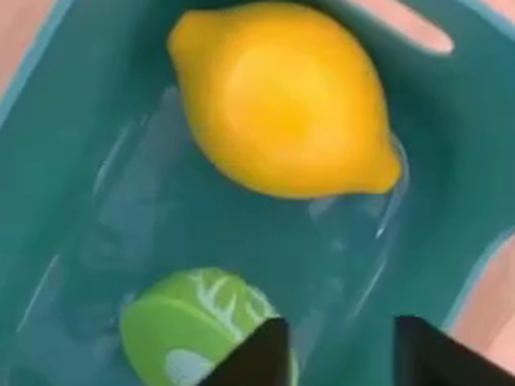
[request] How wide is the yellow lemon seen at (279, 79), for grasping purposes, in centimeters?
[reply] Side to side, the width of the yellow lemon seen at (279, 79) is about 4.2 cm.
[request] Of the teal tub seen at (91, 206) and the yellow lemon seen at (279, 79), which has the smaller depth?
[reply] The nearer to the camera, of the teal tub seen at (91, 206) and the yellow lemon seen at (279, 79), is the yellow lemon.
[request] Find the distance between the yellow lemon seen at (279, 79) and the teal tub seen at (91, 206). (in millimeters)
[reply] Straight-line distance, the yellow lemon seen at (279, 79) to the teal tub seen at (91, 206): 66 mm.
